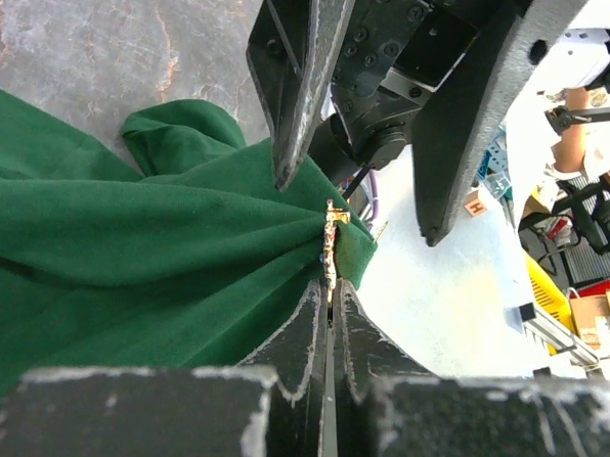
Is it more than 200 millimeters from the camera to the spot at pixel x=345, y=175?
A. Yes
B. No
A

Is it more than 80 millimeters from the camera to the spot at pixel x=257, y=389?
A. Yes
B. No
B

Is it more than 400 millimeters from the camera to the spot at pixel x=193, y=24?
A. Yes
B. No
A

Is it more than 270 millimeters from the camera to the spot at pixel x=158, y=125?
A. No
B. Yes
B

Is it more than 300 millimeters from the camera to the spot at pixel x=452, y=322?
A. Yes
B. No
A

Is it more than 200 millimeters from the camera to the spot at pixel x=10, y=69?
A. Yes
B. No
A

